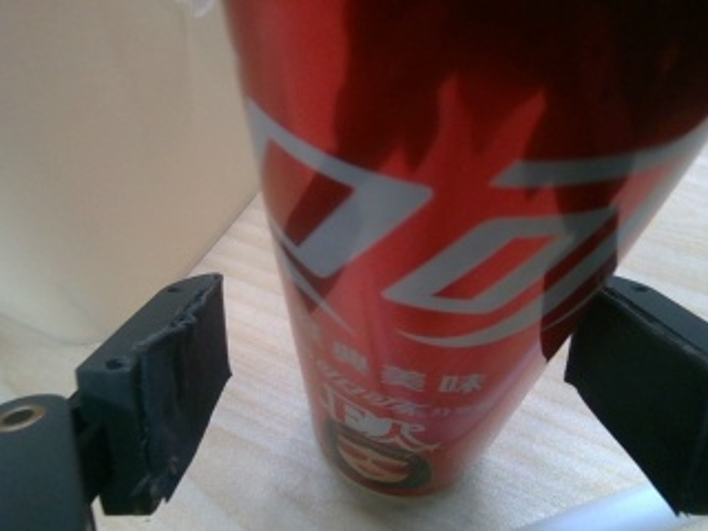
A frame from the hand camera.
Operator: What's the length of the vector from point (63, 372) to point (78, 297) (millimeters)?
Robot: 33
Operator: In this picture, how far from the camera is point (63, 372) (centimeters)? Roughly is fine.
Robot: 16
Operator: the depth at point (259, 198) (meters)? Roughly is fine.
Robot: 0.21
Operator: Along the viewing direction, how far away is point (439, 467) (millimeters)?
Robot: 114
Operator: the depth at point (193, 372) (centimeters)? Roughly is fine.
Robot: 8
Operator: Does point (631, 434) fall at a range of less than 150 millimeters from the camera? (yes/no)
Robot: yes
